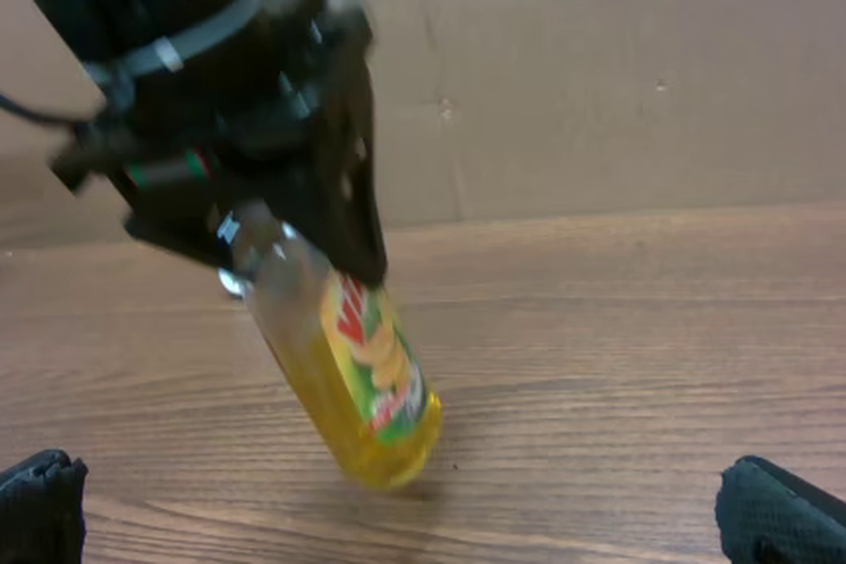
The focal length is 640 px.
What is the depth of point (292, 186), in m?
0.193
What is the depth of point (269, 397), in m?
0.438
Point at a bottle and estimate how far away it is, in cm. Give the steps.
Location: (328, 322)
Edge pixels: (280, 368), (392, 310)
Size in pixels = √((392 − 280)² + (368 − 310)²) = 126 px
Actual size ≈ 5.1 cm
Distance = focal length × actual size / size in pixels = 640 × 5.1 / 126 = 25.9 cm
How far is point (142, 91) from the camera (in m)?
0.178
